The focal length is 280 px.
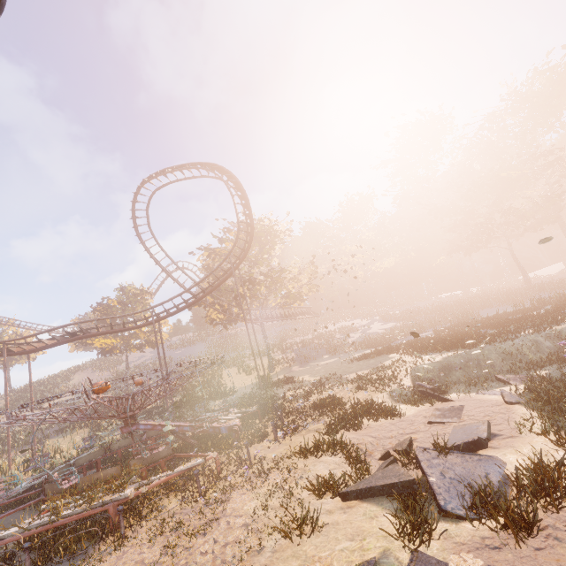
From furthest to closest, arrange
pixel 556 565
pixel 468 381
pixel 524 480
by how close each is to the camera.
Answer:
pixel 468 381 → pixel 524 480 → pixel 556 565

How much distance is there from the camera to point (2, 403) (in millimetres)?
50094

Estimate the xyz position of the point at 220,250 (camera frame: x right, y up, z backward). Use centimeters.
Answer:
(-783, 405, -3553)

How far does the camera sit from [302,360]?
37312 mm

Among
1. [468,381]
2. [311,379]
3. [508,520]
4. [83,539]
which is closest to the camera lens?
[508,520]

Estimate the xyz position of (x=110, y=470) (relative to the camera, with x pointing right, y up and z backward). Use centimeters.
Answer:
(-627, -678, -1027)

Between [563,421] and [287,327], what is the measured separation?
7078 centimetres

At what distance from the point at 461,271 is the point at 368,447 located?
64762mm

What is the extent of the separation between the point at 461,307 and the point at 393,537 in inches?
1798

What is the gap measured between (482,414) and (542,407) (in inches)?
65.3

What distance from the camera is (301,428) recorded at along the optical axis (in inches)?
475

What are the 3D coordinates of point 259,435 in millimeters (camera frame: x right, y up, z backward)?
(-993, -6465, -11992)

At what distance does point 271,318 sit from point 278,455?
1155 inches

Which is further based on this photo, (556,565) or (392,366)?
(392,366)

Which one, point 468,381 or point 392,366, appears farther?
point 392,366

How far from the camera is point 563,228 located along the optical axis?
49906 millimetres

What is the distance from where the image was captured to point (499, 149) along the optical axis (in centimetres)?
5041

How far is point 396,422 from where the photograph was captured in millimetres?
10844

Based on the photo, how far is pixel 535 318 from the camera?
18.3m

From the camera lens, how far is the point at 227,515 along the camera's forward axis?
6891mm

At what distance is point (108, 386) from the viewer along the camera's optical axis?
1042 centimetres

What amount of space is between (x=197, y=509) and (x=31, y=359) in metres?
67.0

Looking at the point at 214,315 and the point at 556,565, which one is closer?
the point at 556,565
